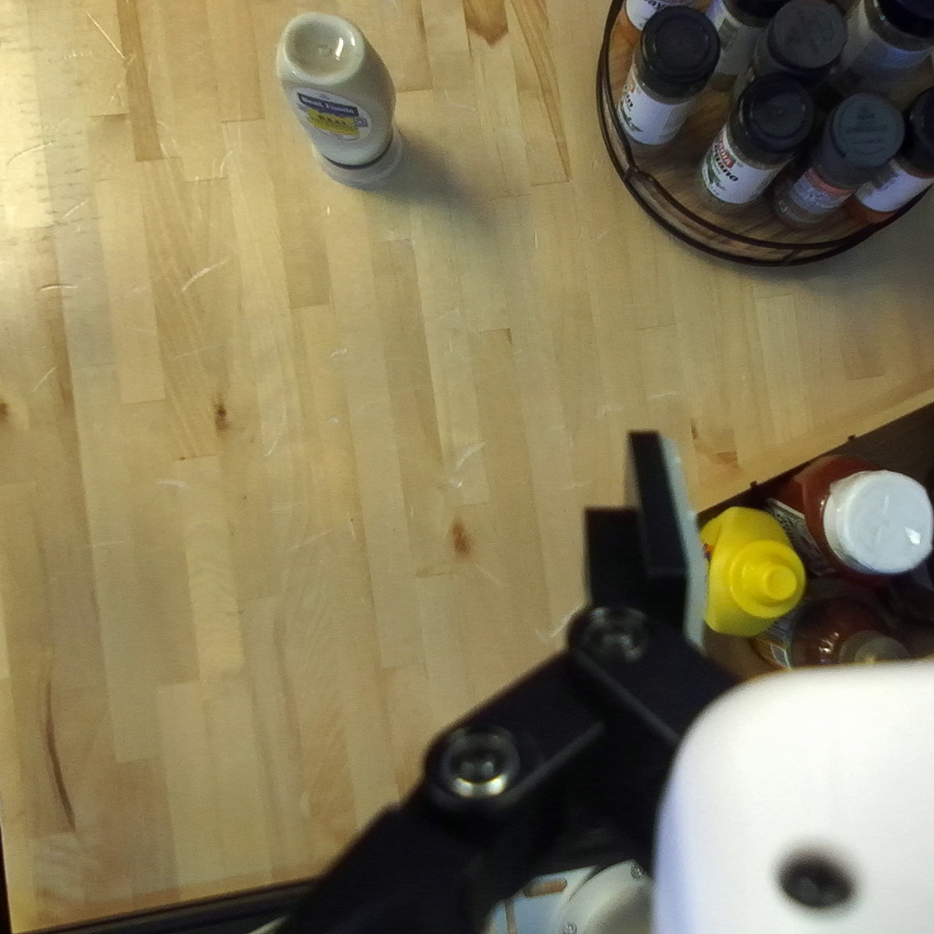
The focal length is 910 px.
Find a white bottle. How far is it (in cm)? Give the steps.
Location: (333, 73)
Opposite edges: (300, 119), (389, 74)
Size in pixels = √((389 − 300)² + (119 − 74)²) = 100 px
Real size ≈ 5.7 cm
Distance = focal length × real size / size in pixels = 910 × 5.7 / 100 = 51.9 cm
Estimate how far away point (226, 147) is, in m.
0.597
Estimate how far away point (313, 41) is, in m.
0.472
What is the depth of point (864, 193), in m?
0.564
